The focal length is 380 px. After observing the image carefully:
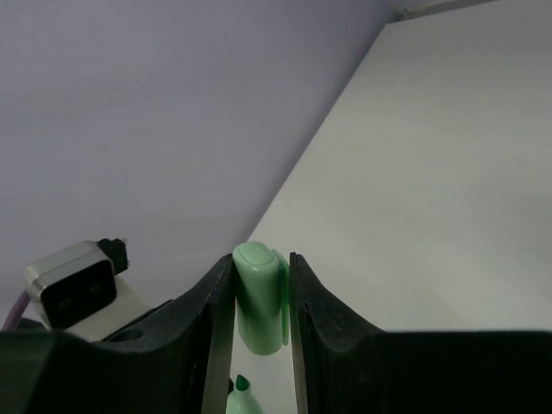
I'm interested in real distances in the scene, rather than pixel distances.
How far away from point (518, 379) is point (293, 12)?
743mm

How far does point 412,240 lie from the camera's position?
42.1 centimetres

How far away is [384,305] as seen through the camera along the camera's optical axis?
0.408 metres

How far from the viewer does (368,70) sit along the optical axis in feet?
2.248

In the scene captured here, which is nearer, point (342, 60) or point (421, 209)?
point (421, 209)

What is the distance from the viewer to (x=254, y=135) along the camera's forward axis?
0.720 m

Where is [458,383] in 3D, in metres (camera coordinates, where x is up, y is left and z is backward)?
(-0.015, -0.015, -0.030)

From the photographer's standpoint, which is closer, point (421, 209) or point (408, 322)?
point (408, 322)

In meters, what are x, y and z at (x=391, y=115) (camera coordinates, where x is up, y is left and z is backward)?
(0.137, -0.174, -0.564)

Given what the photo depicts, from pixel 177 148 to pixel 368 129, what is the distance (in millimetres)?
333

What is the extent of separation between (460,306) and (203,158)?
0.503 meters

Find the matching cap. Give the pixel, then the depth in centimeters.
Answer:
(259, 312), 14.3 centimeters

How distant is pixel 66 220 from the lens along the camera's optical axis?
638 mm

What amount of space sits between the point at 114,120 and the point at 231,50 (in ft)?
0.761

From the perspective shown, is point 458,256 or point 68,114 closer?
point 458,256

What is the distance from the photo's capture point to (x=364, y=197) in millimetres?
522

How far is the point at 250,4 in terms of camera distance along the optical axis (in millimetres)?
645

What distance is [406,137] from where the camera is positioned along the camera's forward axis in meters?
0.514
